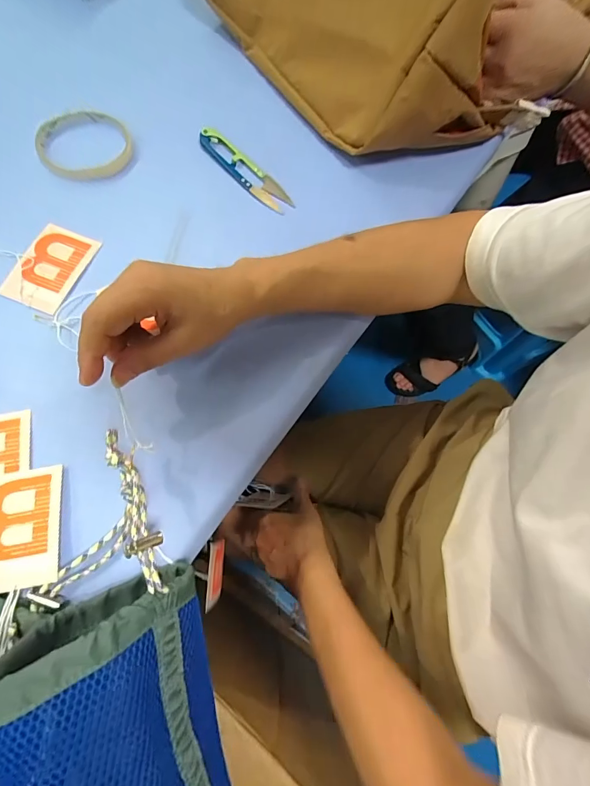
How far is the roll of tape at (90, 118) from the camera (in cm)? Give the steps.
Endpoints: (34, 146), (134, 146)
True size ≈ 9.8 cm
Apparent size = 134 - 34 = 100 px
Focal length ≈ 380 px
Distance from the camera = focal length * true size / apparent size = 380 * 9.8 / 100 = 37.2 cm
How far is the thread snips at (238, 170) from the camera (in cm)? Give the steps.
Endpoints: (201, 129), (291, 207)
True size ≈ 12.0 cm
Apparent size = sqrt((291 - 201)^2 + (207 - 129)^2) = 119 px
Distance from the camera = focal length * true size / apparent size = 380 * 12.0 / 119 = 38.3 cm
